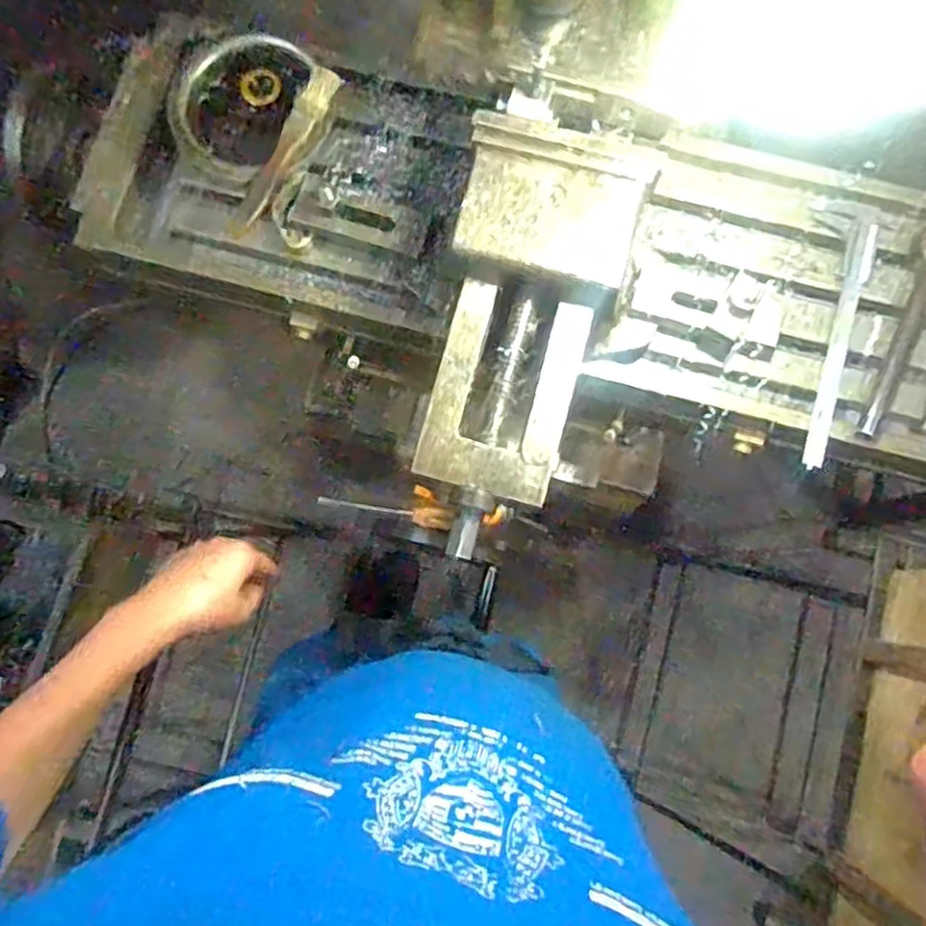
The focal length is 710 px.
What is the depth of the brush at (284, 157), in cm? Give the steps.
Edges: (329, 69), (238, 238)
Physical size parallel to the image plane: about 15.7 cm
Size in the image = sqrt((329 - 238)^2 + (238 - 69)^2) = 192 px
Distance = focal length * physical size / size in the image = 710 * 15.7 / 192 = 58.1 cm
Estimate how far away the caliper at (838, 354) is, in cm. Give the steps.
Edges: (869, 213), (813, 469)
Physical size parallel to the image plane: about 21.8 cm
Size in the image = sqrt((869 - 813)^2 + (469 - 213)^2) = 262 px
Distance = focal length * physical size / size in the image = 710 * 21.8 / 262 = 59.1 cm
